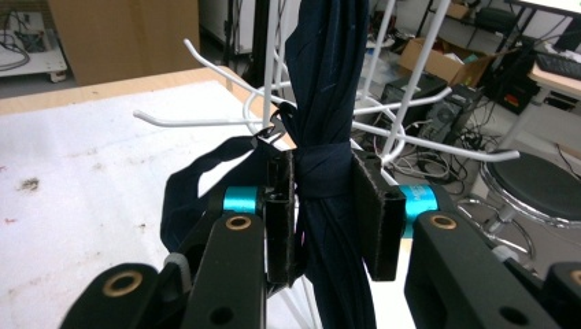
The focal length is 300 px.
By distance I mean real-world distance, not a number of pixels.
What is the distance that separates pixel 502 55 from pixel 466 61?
11.47 inches

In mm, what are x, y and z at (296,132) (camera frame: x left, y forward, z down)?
(-2, 107, -11)

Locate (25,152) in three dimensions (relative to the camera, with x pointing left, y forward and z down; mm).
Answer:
(358, 399, -15)

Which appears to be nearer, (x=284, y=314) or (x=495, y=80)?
(x=284, y=314)

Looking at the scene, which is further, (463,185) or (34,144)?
(463,185)

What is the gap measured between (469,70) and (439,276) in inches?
100.18

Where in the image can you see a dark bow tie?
(328, 170)

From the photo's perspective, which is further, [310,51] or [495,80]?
[495,80]

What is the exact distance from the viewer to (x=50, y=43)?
176.6cm

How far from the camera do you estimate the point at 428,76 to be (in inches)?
64.43

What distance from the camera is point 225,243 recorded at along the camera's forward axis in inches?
2.43

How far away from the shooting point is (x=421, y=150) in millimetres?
1687

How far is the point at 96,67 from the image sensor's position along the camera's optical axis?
5.623ft

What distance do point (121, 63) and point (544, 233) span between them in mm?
2410

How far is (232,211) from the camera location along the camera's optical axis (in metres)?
0.081

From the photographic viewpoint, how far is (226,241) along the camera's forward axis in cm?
6.2

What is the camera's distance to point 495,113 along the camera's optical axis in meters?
2.284

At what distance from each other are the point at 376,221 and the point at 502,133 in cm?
240.9
